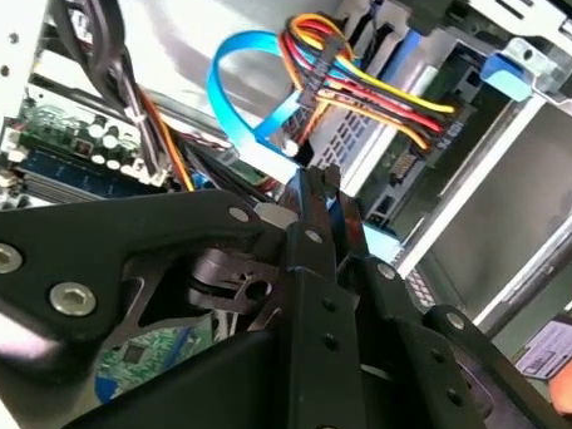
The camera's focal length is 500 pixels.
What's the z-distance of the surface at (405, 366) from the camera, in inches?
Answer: 3.6 in
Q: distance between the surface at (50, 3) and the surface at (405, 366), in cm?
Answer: 13.1 cm
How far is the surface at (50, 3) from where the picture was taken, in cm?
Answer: 13.8 cm
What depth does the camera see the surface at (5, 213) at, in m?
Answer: 0.080 m
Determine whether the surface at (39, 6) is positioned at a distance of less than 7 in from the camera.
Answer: Yep
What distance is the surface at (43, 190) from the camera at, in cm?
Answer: 30.1 cm
